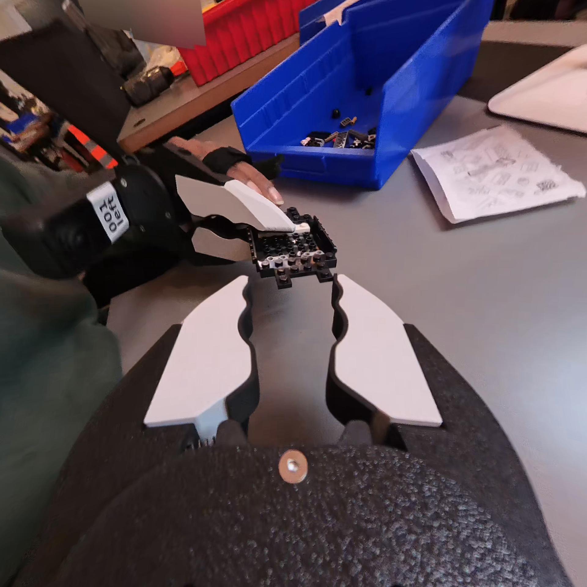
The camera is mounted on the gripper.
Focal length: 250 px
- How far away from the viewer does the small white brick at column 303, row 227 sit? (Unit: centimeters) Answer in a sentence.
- The small white brick at column 303, row 227 has a depth from the camera of 18.1 cm.
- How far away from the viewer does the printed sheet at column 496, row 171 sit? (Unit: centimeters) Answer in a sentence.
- The printed sheet at column 496, row 171 has a depth from the camera of 23.3 cm.
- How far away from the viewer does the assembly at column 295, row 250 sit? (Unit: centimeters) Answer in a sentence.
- The assembly at column 295, row 250 has a depth from the camera of 16.7 cm.
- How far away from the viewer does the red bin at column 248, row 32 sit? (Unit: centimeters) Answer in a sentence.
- The red bin at column 248, row 32 has a depth from the camera of 59.4 cm.
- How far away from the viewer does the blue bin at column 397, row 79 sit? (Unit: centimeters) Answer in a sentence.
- The blue bin at column 397, row 79 has a depth from the camera of 20.4 cm.
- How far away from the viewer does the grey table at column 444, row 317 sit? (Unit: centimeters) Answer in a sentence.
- The grey table at column 444, row 317 has a depth from the camera of 18.3 cm.
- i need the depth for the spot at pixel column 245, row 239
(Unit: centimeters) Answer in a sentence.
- The spot at pixel column 245, row 239 is at a depth of 19.0 cm.
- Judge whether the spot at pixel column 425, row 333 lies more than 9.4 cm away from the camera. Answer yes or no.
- Yes
